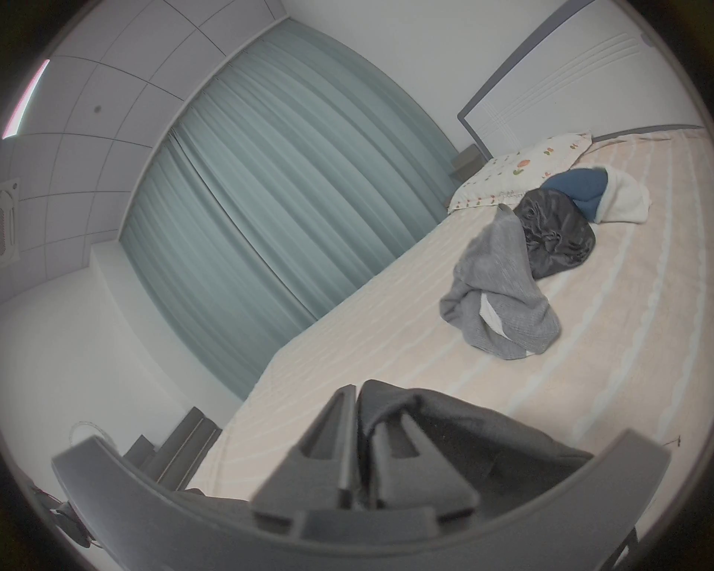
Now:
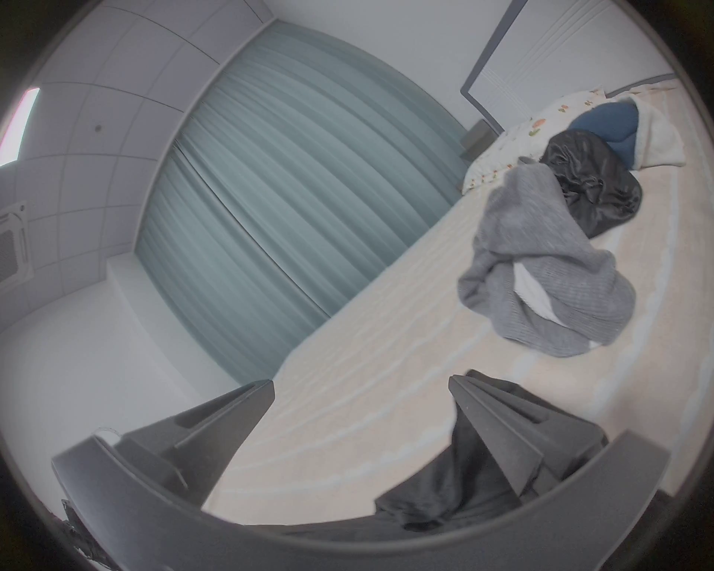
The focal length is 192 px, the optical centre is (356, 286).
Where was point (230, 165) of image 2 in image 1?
[227, 162]
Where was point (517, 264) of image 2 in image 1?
[483, 295]
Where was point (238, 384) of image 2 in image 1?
[219, 381]
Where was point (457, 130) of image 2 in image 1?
[450, 151]
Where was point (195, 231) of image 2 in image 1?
[185, 225]
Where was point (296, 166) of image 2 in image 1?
[294, 171]
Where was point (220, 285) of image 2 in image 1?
[208, 281]
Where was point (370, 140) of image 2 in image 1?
[367, 154]
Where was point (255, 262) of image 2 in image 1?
[245, 261]
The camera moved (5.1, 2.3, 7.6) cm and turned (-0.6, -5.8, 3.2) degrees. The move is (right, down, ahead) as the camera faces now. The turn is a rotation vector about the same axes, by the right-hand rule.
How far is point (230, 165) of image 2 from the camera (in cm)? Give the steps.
Same point in image 1: (227, 162)
Lens distortion: too large to triangulate
Estimated depth ≈ 125.3 cm
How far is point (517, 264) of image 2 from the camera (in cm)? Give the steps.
Same point in image 1: (483, 295)
Lens distortion: too large to triangulate
Estimated depth ≈ 16.1 cm
